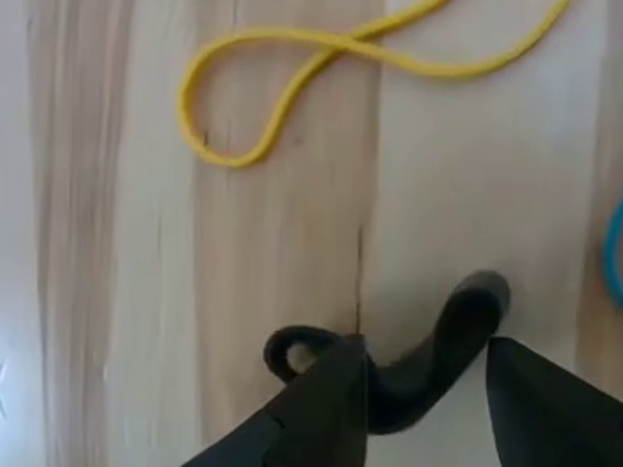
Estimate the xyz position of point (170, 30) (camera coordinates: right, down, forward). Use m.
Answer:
(-0.031, -0.045, 0.133)

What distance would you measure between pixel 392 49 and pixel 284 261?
51mm

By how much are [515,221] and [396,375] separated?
0.041 m

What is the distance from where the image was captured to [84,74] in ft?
0.462

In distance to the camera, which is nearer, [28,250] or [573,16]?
[573,16]

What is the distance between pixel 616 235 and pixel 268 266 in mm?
74

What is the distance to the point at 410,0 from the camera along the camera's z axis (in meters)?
0.115

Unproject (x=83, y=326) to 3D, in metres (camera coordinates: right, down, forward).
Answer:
(-0.057, 0.024, 0.148)

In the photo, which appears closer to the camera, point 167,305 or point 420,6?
point 420,6

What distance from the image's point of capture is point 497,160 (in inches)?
4.42

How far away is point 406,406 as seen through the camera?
0.376 ft

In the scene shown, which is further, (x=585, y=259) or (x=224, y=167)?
(x=224, y=167)

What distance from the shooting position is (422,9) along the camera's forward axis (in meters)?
0.114

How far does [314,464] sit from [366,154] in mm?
75

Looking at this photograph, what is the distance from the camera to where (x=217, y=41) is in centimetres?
12.9

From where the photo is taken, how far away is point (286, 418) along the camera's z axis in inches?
2.82

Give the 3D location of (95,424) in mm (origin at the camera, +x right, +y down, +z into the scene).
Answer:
(-55, 49, 150)

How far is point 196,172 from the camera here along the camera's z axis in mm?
134

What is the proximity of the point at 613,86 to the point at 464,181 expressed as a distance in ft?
0.110

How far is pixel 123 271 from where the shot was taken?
5.63 inches

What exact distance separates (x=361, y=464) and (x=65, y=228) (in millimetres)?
97
